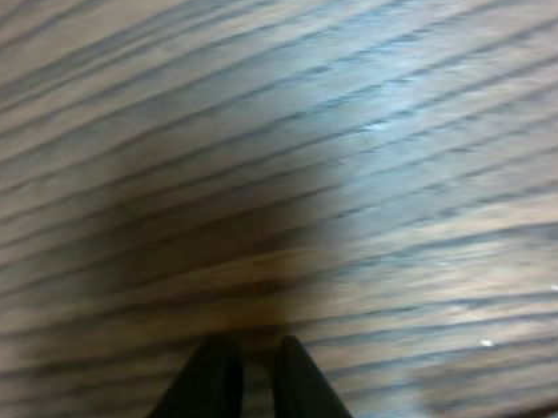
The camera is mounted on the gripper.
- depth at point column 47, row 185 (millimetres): 95
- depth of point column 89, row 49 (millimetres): 93
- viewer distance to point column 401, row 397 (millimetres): 99
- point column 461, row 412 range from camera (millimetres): 100
